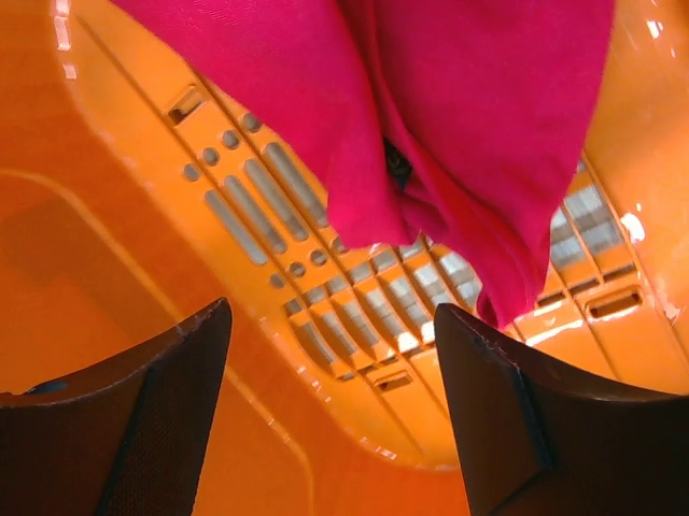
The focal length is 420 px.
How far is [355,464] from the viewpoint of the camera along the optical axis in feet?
0.88

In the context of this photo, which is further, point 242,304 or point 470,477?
point 242,304

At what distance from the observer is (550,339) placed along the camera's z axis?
0.721 ft

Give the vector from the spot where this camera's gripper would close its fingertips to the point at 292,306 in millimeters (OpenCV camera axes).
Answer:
(-28, 9, 99)

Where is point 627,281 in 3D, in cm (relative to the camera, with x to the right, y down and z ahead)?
(13.3, 1.0, 19.7)

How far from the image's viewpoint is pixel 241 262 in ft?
0.79

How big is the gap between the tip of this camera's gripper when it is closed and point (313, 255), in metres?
0.09

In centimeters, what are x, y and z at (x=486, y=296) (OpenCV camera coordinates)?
(6.5, 1.7, 19.6)

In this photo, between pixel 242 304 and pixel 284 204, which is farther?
pixel 242 304

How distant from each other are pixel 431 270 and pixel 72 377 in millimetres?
168

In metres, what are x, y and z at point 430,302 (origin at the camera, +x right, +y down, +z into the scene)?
(0.045, 0.023, 0.228)

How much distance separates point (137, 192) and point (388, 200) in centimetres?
13.6

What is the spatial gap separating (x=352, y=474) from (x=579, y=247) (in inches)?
7.33

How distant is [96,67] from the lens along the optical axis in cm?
20.7

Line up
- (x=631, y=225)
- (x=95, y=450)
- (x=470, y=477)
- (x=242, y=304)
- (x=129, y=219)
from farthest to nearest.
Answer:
(x=242, y=304) > (x=129, y=219) > (x=631, y=225) > (x=470, y=477) > (x=95, y=450)

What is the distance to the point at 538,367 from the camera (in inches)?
3.47

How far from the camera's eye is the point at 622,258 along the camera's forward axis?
19.4 centimetres

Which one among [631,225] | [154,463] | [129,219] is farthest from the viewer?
[129,219]

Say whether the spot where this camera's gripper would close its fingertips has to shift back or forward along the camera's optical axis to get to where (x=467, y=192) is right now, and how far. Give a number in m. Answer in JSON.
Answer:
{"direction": "forward", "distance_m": 0.032}

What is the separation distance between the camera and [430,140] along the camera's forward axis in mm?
179

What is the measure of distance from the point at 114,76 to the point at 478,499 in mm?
235

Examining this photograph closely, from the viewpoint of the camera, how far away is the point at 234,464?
0.21m

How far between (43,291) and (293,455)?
0.15 meters

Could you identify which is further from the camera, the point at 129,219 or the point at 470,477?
the point at 129,219

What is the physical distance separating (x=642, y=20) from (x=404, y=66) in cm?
8.5

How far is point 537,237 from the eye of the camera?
181mm

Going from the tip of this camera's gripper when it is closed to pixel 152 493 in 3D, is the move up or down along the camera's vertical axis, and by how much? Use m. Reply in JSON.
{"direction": "down", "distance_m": 0.030}
